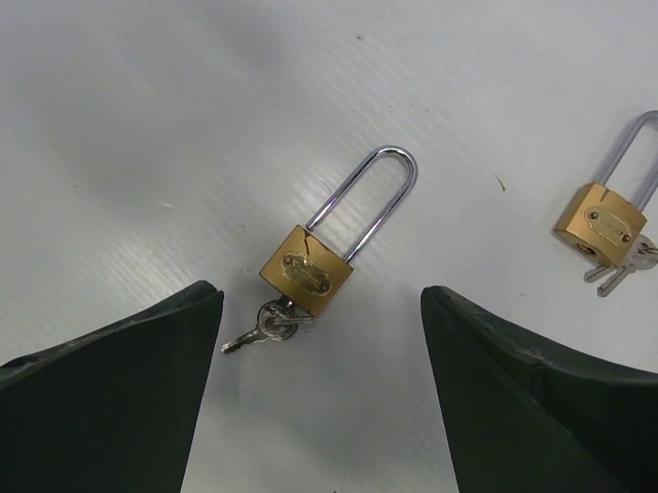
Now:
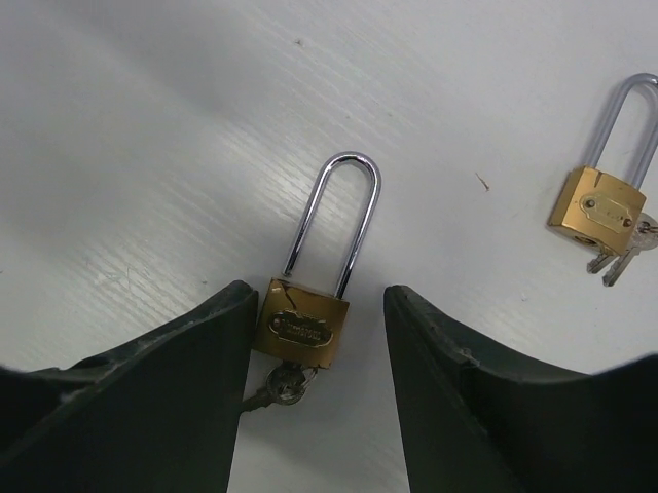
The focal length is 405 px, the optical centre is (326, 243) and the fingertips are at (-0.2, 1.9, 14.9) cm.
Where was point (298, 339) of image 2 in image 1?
[300, 280]
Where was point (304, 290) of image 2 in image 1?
[321, 242]
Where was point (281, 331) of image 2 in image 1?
[289, 268]
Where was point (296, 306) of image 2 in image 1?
[309, 253]
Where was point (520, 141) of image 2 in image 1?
[540, 152]
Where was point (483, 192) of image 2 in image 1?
[499, 192]
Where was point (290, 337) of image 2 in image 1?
[294, 276]
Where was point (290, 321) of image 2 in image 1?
[299, 264]
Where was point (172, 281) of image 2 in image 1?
[210, 225]
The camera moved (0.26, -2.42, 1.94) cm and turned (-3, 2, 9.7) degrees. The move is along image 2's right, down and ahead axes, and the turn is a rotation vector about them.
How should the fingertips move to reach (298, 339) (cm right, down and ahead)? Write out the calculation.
In image 1: (300, 280)
Lens distortion: small
Without the rotation = (300, 280) rotated by (3, -2, -9.7) degrees = (291, 264)
Disparity in y = 264 - 339 = -75 px
Pixels from centre = 264 - 243 = 21 px
Depth = (focal length · move down - pixels from centre · move ahead) / disparity = (405 · (-2.42) - 21 · 1.94) / (-75) = (-980.1 - 40.74) / (-75) = -1020.84 / (-75) = 13.6 cm
Right of the camera = (x - centre x) · depth / focal length = (298 - 326) · 13.6 / 405 = -0.9 cm
Down from the camera = (y - centre y) · depth / focal length = (339 - 243) · 13.6 / 405 = 3.2 cm
Offset = (right, down, depth) - fingertips = (-0.9, 3.2, 13.6) - (-0.2, 1.9, 14.9) = (-0.7, 1.3, -1.3) cm
Between the fingers? yes
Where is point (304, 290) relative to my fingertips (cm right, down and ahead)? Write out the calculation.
In image 1: (321, 242)
Lens distortion: small
Without the rotation = (321, 242) rotated by (3, -2, -9.7) degrees = (305, 223)
Disparity in y = 223 - 290 = -67 px
Pixels from centre = 223 - 243 = -20 px
Depth = (focal length · move down - pixels from centre · move ahead) / disparity = (405 · (-2.42) - (-20) · 1.94) / (-67) = (-980.1 - (-38.8)) / (-67) = -941.3 / (-67) = 14.0 cm
Right of the camera = (x - centre x) · depth / focal length = (304 - 326) · 14.0 / 405 = -0.8 cm
Down from the camera = (y - centre y) · depth / focal length = (290 - 243) · 14.0 / 405 = 1.6 cm
Offset = (right, down, depth) - fingertips = (-0.8, 1.6, 14.0) - (-0.2, 1.9, 14.9) = (-0.6, -0.3, -0.9) cm
Between the fingers? yes
